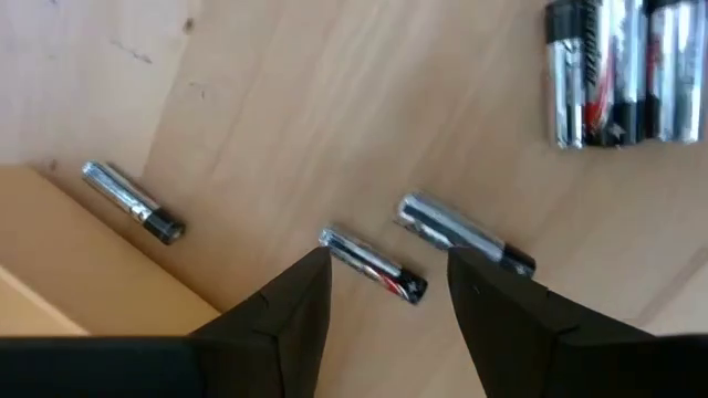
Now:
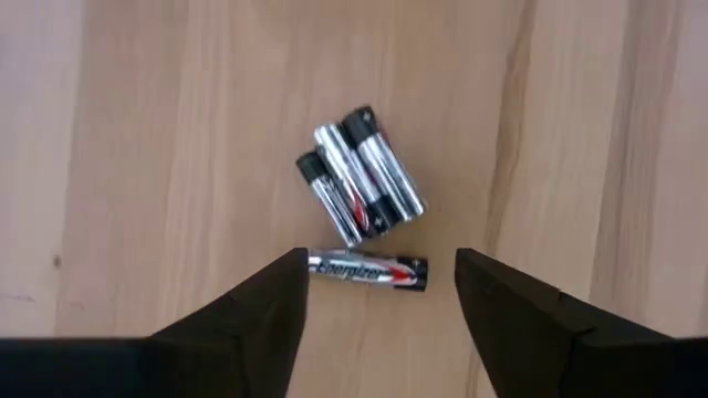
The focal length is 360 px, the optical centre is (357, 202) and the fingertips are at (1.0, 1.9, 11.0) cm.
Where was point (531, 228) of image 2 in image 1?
out of view
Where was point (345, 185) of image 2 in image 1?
[601, 63]
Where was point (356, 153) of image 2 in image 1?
[648, 20]
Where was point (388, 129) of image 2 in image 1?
out of view
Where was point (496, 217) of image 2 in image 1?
out of view
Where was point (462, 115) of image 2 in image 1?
out of view
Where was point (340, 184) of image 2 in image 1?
[594, 58]
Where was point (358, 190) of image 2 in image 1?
[614, 77]
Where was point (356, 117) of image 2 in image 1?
out of view
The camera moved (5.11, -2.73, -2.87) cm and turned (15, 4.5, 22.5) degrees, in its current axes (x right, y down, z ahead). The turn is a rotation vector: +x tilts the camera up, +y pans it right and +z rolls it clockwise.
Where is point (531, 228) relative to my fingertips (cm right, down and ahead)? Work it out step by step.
Same point in image 1: out of view, so can't triangulate
Depth ≈ 15.3 cm
Right of the camera = (x - centre x) · depth / focal length = (531 - 357) · 15.3 / 360 = 7.4 cm
Down from the camera = (y - centre y) · depth / focal length = (228 - 202) · 15.3 / 360 = 1.1 cm
From the fingertips = (right, down, depth) - fingertips = (7.4, 1.1, 15.3) - (1.0, 1.9, 11.0) = (6.4, -0.8, 4.3) cm
If I closed now, would that point be between the fingertips? no
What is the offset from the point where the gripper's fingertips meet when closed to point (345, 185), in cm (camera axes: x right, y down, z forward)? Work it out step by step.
Same point in image 1: (601, 63)
Lens distortion: small
Corrected for the turn = (601, 63) rotated by (-15, -4.5, -22.5) degrees = (499, 99)
Disparity in x = 499 - 345 = 154 px
Pixels from centre = 499 - 357 = 142 px
Depth = (focal length · move right - pixels from centre · move ahead) / disparity = (360 · 5.11 - 142 · (-2.87)) / 154 = (1839.6 - (-407.54)) / 154 = 2247.14 / 154 = 14.6 cm
Right of the camera = (x - centre x) · depth / focal length = (345 - 357) · 14.6 / 360 = -0.5 cm
Down from the camera = (y - centre y) · depth / focal length = (185 - 202) · 14.6 / 360 = -0.7 cm
From the fingertips = (right, down, depth) - fingertips = (-0.5, -0.7, 14.6) - (1.0, 1.9, 11.0) = (-1.5, -2.6, 3.6) cm
If I closed now, would that point be between the fingertips? no
